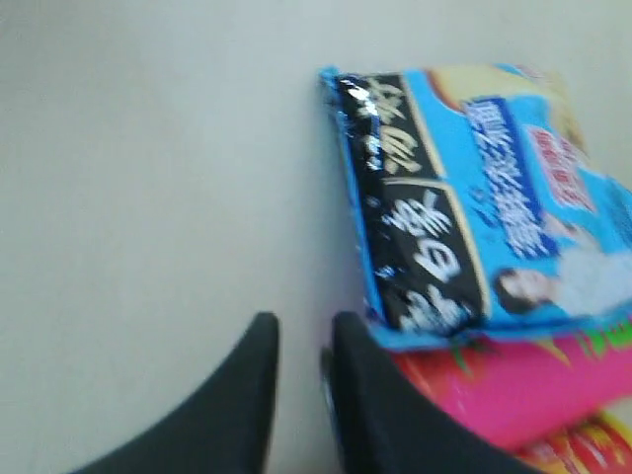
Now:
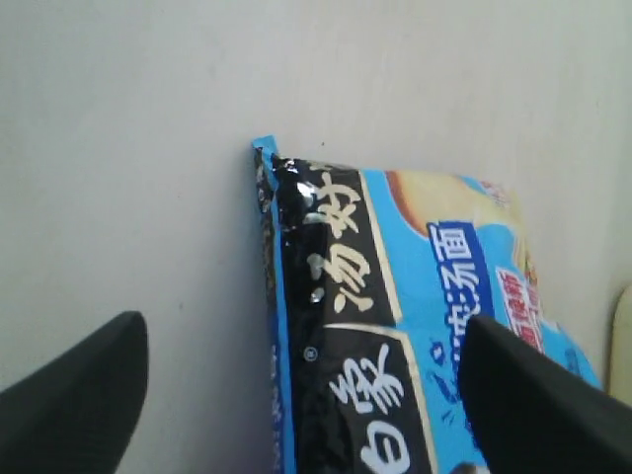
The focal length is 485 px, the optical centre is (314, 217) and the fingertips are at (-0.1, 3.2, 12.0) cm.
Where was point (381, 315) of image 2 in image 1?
[427, 173]
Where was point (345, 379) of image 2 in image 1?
[399, 214]
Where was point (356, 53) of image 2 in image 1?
out of view
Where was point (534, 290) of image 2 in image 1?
[573, 145]
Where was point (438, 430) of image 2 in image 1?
[481, 246]
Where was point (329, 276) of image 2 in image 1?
[382, 150]
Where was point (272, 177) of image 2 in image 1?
[334, 91]
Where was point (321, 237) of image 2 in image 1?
[372, 124]
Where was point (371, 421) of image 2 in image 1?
[424, 240]
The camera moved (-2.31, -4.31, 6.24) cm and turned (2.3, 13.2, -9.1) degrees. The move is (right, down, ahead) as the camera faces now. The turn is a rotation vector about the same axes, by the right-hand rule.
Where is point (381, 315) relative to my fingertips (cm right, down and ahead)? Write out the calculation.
In image 1: (427, 173)
Lens distortion: small
Corrected for the turn = (427, 173) rotated by (-2.3, -13.2, 9.1) degrees = (317, 203)
Disparity in y = 203 − 315 = -112 px
Pixels from centre = 203 − 217 = -14 px
Depth = (focal length × move down − pixels from centre × move ahead) ÷ disparity = (485 × (-4.31) − (-14) × 6.24) ÷ (-112) = (-2090.35 − (-87.36)) ÷ (-112) = -2002.99 ÷ (-112) = 17.9 cm
Right of the camera = (x − centre x) × depth ÷ focal length = (381 − 314) × 17.9 ÷ 485 = 2.5 cm
Down from the camera = (y − centre y) × depth ÷ focal length = (315 − 217) × 17.9 ÷ 485 = 3.6 cm
From the fingertips = (right, down, depth) − fingertips = (2.5, 3.6, 17.9) − (-0.1, 3.2, 12.0) = (2.6, 0.4, 5.9) cm
Between the fingers? no
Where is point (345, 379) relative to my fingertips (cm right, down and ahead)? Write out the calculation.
In image 1: (399, 214)
Lens distortion: small
Corrected for the turn = (399, 214) rotated by (-2.3, -13.2, 9.1) degrees = (285, 238)
Disparity in y = 238 − 379 = -141 px
Pixels from centre = 238 − 217 = 21 px
Depth = (focal length × move down − pixels from centre × move ahead) ÷ disparity = (485 × (-4.31) − 21 × 6.24) ÷ (-141) = (-2090.35 − 131.04) ÷ (-141) = -2221.39 ÷ (-141) = 15.8 cm
Right of the camera = (x − centre x) × depth ÷ focal length = (345 − 314) × 15.8 ÷ 485 = 1.0 cm
Down from the camera = (y − centre y) × depth ÷ focal length = (379 − 217) × 15.8 ÷ 485 = 5.3 cm
From the fingertips = (right, down, depth) − fingertips = (1.0, 5.3, 15.8) − (-0.1, 3.2, 12.0) = (1.1, 2.1, 3.8) cm
Between the fingers? no
